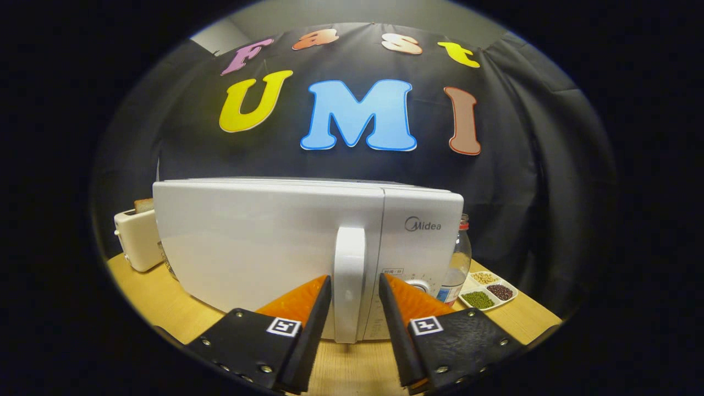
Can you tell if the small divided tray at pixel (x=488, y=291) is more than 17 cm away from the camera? yes
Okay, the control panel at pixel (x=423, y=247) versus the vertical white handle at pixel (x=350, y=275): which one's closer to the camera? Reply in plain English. Between the control panel at pixel (x=423, y=247) and the vertical white handle at pixel (x=350, y=275), the one more in the foreground is the vertical white handle.
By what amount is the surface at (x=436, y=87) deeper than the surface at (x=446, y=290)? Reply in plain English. The surface at (x=436, y=87) is more remote from the camera than the surface at (x=446, y=290) by 26.3 cm.
